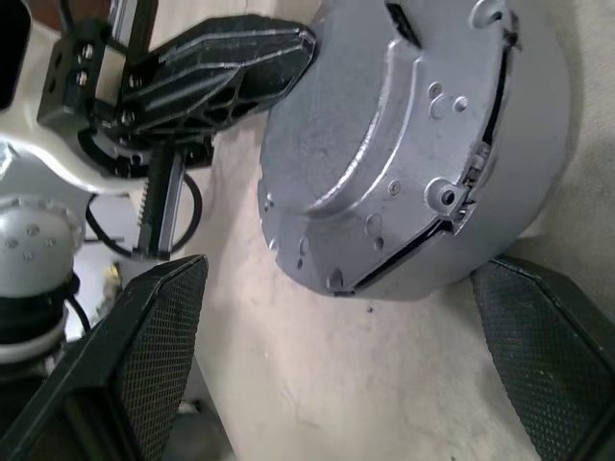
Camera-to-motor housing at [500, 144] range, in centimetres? 6.9
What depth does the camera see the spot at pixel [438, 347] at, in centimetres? 11.6
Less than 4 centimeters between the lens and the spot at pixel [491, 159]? Nope.
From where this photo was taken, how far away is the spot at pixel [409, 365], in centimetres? 12.5
